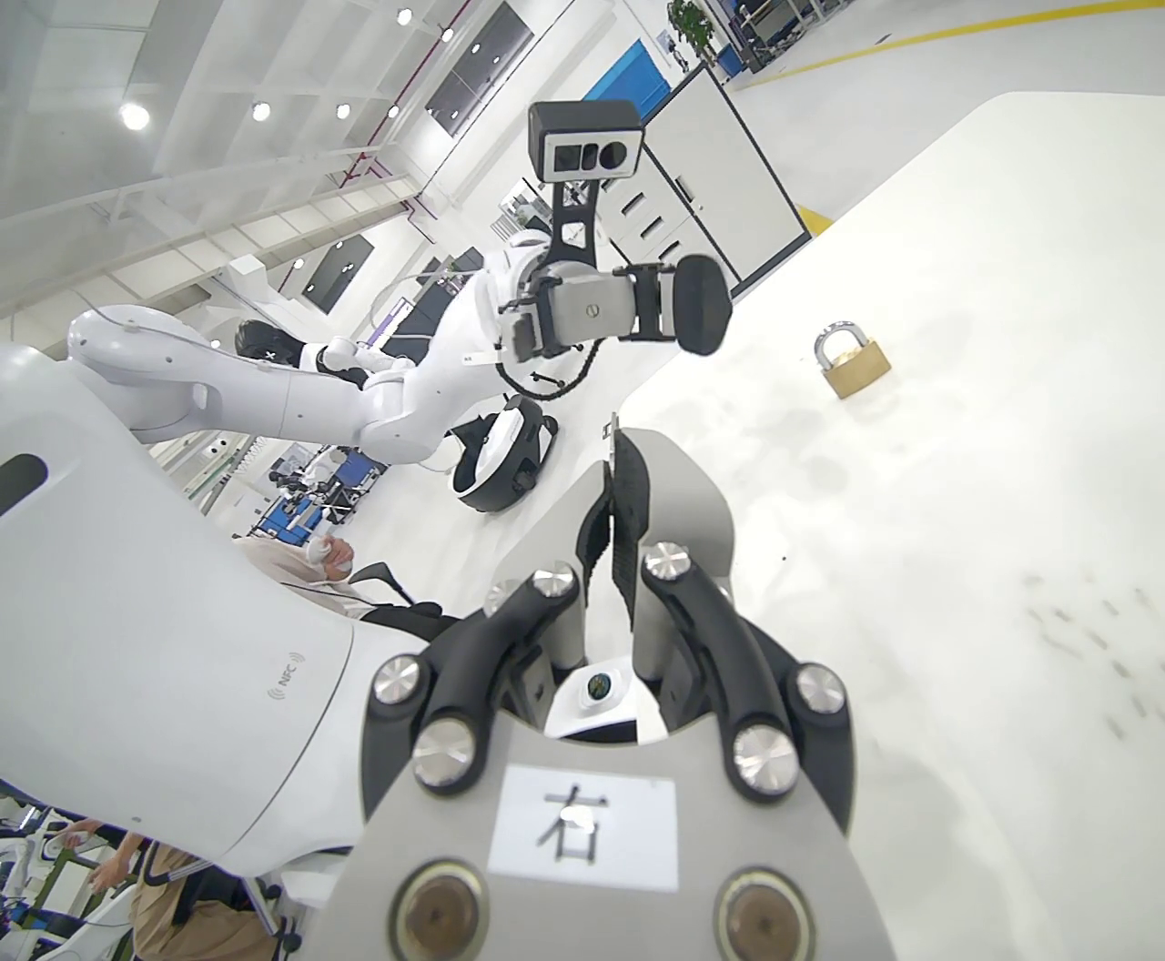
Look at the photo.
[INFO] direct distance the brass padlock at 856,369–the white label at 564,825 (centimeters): 38.0
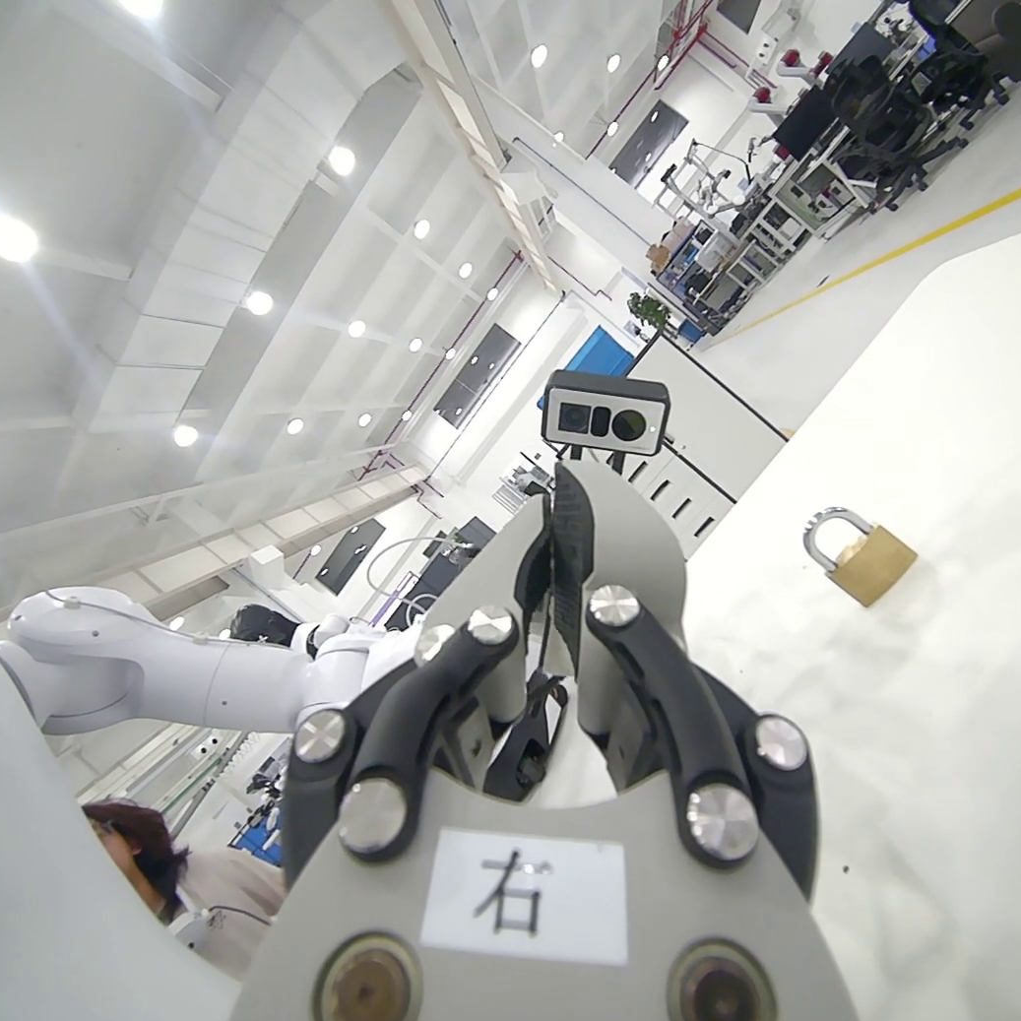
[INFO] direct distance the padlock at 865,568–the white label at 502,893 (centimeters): 31.0
